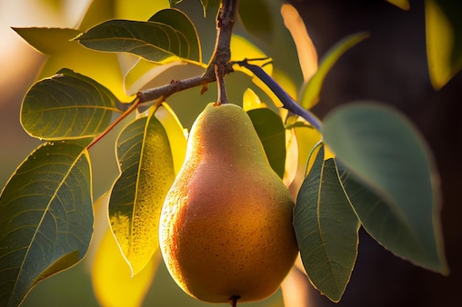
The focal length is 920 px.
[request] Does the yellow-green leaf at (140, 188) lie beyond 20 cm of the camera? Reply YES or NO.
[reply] YES
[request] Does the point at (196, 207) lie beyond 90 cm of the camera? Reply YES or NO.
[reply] NO
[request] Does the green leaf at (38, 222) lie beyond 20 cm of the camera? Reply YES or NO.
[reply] YES
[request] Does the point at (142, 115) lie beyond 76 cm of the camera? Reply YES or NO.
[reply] NO
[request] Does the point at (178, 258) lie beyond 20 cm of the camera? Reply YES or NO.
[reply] YES
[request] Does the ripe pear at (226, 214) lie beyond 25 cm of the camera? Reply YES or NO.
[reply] YES
